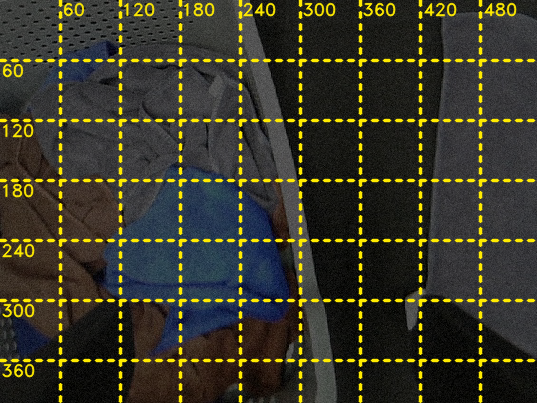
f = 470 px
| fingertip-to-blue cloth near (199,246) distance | 26.5 cm. |
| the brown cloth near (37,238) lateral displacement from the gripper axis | 18.6 cm left. |
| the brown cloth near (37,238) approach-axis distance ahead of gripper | 25.0 cm. |
